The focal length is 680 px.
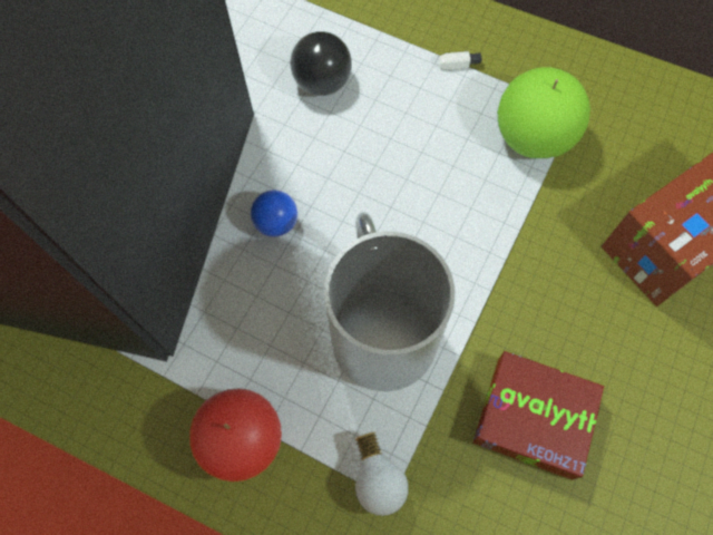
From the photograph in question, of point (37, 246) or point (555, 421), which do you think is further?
point (555, 421)

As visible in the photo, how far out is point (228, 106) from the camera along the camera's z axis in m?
0.56

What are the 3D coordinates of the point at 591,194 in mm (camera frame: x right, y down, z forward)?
(207, -64, 603)

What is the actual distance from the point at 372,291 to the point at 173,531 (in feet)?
2.67

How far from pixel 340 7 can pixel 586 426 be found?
1.503 feet

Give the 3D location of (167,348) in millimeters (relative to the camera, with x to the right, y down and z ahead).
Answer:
(-147, 63, 531)

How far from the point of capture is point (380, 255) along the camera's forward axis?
0.49 m

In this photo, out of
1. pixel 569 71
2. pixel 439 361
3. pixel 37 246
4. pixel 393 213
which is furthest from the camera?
pixel 569 71

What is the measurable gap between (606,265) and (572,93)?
14.7cm

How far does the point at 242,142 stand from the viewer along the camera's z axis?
613mm

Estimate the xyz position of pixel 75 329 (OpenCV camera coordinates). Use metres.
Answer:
(-0.209, 0.046, 0.506)

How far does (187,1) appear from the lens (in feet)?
1.43

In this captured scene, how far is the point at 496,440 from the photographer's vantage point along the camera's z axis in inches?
19.57

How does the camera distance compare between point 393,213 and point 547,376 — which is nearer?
point 547,376

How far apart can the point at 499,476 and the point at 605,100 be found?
36.0 cm

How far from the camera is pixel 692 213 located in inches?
20.44

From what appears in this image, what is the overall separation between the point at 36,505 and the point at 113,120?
1043 millimetres

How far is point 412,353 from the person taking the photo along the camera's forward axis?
1.438 ft

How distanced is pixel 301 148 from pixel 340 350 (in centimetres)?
21.8

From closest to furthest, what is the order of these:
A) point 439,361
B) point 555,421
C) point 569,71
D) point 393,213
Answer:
point 555,421 → point 439,361 → point 393,213 → point 569,71

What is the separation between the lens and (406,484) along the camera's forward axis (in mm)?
485

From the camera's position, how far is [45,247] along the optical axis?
336 mm

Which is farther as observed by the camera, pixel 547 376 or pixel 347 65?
pixel 347 65
